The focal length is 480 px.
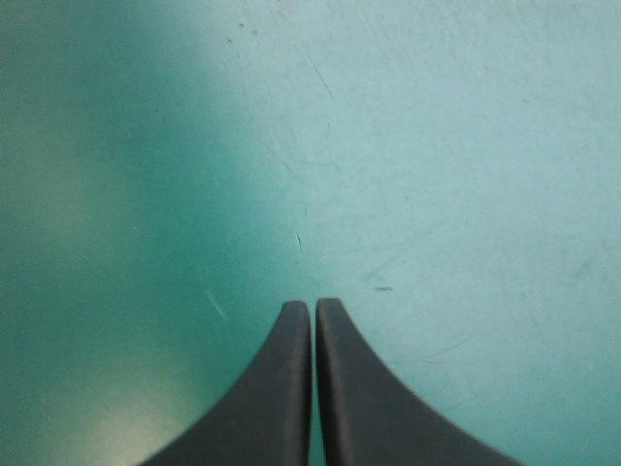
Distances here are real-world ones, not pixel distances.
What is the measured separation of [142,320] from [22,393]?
0.216 ft

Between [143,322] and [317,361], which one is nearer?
[317,361]

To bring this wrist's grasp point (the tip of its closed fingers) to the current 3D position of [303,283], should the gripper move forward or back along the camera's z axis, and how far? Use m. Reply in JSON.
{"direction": "forward", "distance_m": 0.131}

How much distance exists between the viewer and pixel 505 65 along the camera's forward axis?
0.932 ft

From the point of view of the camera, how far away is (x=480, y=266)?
0.811 feet

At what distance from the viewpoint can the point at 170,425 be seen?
0.760ft

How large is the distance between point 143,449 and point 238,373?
2.17 inches

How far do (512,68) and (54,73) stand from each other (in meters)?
0.279

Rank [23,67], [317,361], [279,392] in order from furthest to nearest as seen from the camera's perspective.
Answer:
[23,67] > [317,361] > [279,392]

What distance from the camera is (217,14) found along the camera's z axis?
0.312m

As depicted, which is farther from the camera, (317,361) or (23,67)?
(23,67)

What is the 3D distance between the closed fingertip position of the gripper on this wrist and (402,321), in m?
0.132

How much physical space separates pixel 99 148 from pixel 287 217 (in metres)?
0.121

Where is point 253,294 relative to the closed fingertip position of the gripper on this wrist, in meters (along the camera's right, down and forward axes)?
(-0.029, 0.013, 0.130)

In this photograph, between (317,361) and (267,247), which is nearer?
(317,361)

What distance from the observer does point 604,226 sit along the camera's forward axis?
249 mm

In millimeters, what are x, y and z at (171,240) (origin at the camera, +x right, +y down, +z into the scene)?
(-74, 17, 263)

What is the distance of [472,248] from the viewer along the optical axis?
0.251 metres

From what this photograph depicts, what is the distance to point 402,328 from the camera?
24.0cm

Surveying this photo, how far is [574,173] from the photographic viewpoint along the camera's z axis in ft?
0.852

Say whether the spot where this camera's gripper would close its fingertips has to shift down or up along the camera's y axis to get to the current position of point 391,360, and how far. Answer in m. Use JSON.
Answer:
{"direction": "down", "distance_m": 0.042}

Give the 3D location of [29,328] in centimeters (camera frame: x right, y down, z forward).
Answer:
(-14.4, 6.2, 25.2)

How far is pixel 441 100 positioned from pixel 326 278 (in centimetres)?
12.4

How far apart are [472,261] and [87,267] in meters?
0.204

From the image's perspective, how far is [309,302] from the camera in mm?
247

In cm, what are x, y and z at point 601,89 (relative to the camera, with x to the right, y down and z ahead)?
(16.6, -6.8, 27.4)

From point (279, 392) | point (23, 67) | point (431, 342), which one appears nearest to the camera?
point (279, 392)
